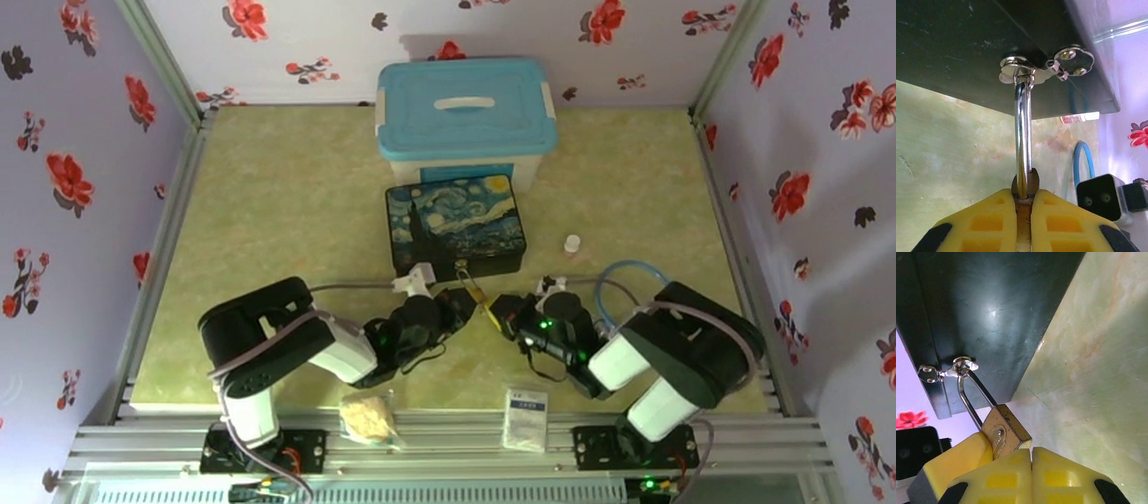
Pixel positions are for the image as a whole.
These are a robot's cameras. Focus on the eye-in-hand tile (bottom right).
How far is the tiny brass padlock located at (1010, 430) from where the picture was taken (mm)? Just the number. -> 99
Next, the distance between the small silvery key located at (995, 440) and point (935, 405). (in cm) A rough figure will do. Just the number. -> 11
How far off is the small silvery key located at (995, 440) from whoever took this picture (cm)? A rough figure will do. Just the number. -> 11
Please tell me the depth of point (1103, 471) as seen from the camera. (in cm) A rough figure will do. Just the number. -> 11
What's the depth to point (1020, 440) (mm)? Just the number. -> 95
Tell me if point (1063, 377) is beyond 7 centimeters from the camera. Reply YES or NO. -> YES
